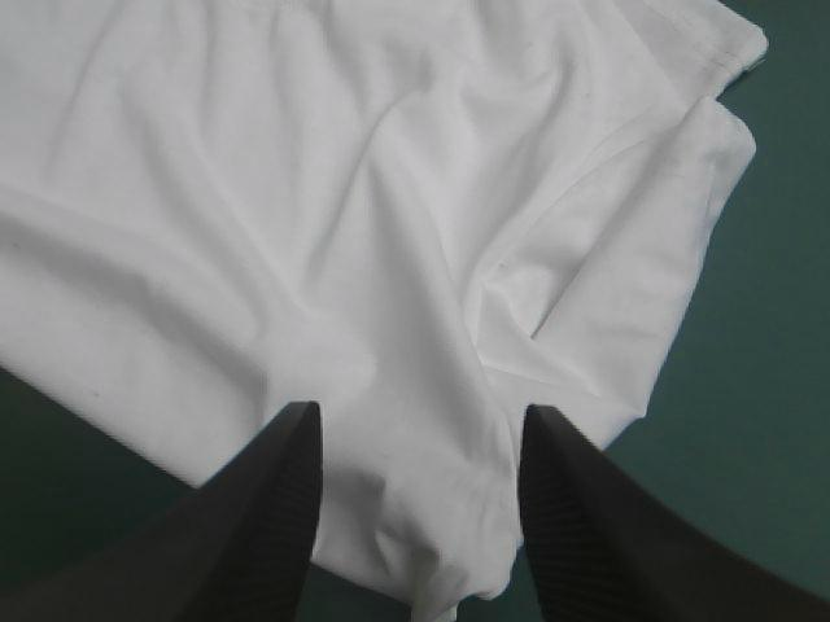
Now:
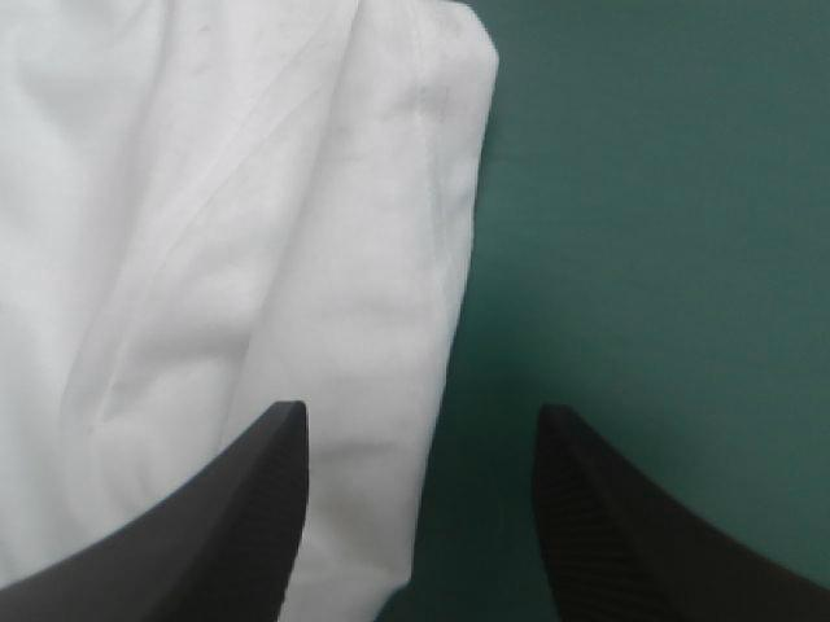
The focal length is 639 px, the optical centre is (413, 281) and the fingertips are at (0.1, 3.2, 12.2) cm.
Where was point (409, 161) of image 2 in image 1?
[697, 188]
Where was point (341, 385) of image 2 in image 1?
[636, 294]
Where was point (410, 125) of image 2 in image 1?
[707, 169]
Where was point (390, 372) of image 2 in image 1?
[664, 295]
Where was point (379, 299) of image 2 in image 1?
[667, 255]
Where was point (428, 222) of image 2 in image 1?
[698, 224]
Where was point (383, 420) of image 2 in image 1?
[654, 320]
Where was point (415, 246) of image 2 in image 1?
[693, 233]
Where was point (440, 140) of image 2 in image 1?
[716, 183]
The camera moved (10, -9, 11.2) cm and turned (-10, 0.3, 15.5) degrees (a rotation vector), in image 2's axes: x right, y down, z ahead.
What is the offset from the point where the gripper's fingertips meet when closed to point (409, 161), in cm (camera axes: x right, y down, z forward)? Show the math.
Same point in image 1: (697, 188)
Lens distortion: small
With the camera's turn undone = (697, 188) rotated by (10, -0.3, -15.5) degrees = (655, -6)
Shift in x = 655 - 409 = 246 px
Pixels from centre = 655 - 413 = 242 px
Depth = (focal length * move right - pixels from centre * move ahead) / shift = (639 * 10 - 242 * 11.2) / 246 = (6390 - 2710.4) / 246 = 3679.6 / 246 = 15.0 cm
Right of the camera = (x - centre x) * depth / focal length = (409 - 413) * 15.0 / 639 = -0.1 cm
Down from the camera = (y - centre y) * depth / focal length = (161 - 281) * 15.0 / 639 = -2.8 cm
From the fingertips = (right, down, depth) - fingertips = (-0.1, -2.8, 15.0) - (0.1, 3.2, 12.2) = (-0.2, -6.0, 2.8) cm
Is that point where the fingertips would close? no
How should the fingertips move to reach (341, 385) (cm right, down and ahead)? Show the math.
Same point in image 1: (636, 294)
Lens distortion: small
With the camera's turn undone = (636, 294) rotated by (10, -0.3, -15.5) degrees = (617, 122)
Shift in x = 617 - 341 = 276 px
Pixels from centre = 617 - 413 = 204 px
Depth = (focal length * move right - pixels from centre * move ahead) / shift = (639 * 10 - 204 * 11.2) / 276 = (6390 - 2284.8) / 276 = 4105.2 / 276 = 14.9 cm
Right of the camera = (x - centre x) * depth / focal length = (341 - 413) * 14.9 / 639 = -1.7 cm
Down from the camera = (y - centre y) * depth / focal length = (385 - 281) * 14.9 / 639 = 2.4 cm
From the fingertips = (right, down, depth) - fingertips = (-1.7, 2.4, 14.9) - (0.1, 3.2, 12.2) = (-1.8, -0.8, 2.7) cm
Is that point where the fingertips would close? no
